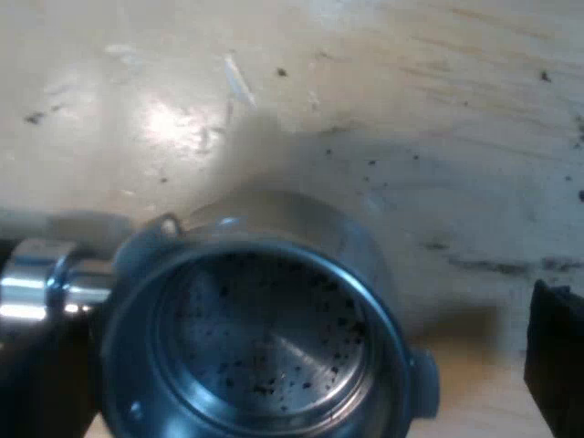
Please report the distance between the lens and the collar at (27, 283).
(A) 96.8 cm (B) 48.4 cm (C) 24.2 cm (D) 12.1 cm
D
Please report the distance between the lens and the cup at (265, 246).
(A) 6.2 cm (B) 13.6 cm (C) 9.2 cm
C
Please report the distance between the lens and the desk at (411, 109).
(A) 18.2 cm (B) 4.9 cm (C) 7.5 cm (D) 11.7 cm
D
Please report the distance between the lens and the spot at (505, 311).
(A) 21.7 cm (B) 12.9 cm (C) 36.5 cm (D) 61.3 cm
B
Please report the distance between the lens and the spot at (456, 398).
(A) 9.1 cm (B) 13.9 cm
B
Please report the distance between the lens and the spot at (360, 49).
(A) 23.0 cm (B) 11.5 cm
B
